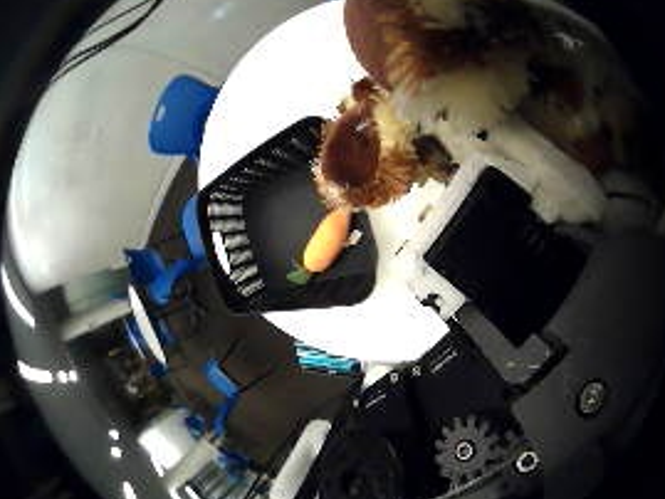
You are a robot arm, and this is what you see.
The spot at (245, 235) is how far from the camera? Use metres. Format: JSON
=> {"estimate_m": 0.50}
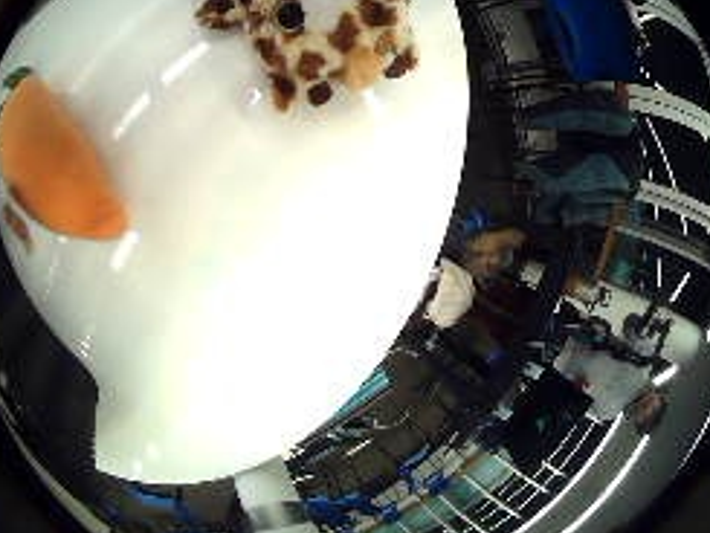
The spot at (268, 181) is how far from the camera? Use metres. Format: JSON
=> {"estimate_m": 0.13}
